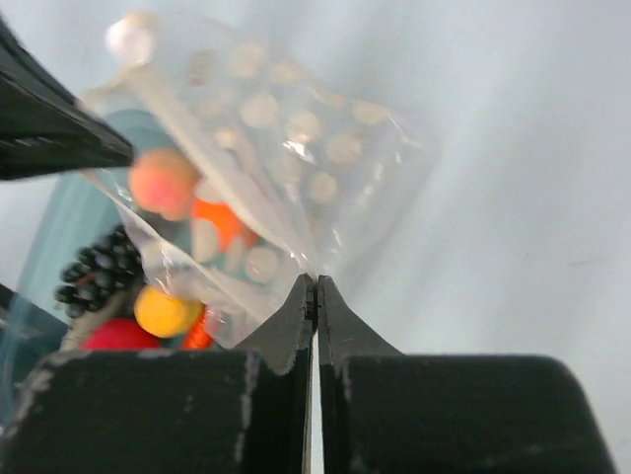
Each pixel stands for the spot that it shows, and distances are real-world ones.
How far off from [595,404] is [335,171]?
12.56 inches

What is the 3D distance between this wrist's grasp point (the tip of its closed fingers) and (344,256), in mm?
240

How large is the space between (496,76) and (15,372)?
2.105 ft

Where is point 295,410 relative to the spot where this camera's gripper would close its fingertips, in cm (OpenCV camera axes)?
(-0.2, 0.8, -9.7)

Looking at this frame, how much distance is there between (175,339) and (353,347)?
36.6 centimetres

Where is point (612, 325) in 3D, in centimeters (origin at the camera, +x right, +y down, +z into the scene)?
(26.8, 8.4, 34.1)

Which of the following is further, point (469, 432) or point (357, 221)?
point (357, 221)

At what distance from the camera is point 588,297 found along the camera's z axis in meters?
0.347

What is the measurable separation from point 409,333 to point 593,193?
0.213 m

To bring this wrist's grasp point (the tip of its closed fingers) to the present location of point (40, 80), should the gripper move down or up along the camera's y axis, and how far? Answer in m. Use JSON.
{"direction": "up", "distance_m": 0.104}

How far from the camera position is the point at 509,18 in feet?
1.220

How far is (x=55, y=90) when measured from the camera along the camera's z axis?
0.753 ft

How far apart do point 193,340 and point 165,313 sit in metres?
0.048

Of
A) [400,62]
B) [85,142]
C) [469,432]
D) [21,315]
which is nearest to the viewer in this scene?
[469,432]

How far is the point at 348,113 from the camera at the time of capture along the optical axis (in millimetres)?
394

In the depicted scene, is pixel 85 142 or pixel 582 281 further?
pixel 582 281

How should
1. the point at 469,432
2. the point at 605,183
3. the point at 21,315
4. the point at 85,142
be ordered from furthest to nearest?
the point at 21,315 > the point at 605,183 > the point at 85,142 > the point at 469,432

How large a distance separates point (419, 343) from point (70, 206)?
0.405 meters

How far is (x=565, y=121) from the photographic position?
0.357 m

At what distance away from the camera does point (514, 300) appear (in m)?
0.361

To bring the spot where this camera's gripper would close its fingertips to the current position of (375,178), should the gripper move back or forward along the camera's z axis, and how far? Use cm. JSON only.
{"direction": "forward", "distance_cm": 22.7}

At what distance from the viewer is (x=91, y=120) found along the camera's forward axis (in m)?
0.242

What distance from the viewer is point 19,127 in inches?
8.65

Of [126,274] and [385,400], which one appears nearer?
[385,400]

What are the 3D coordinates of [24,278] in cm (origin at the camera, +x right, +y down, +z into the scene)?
(-37.5, 6.1, 49.7)

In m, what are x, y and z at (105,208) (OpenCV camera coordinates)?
(-0.245, -0.027, 0.453)

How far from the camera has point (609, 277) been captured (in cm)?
34.4
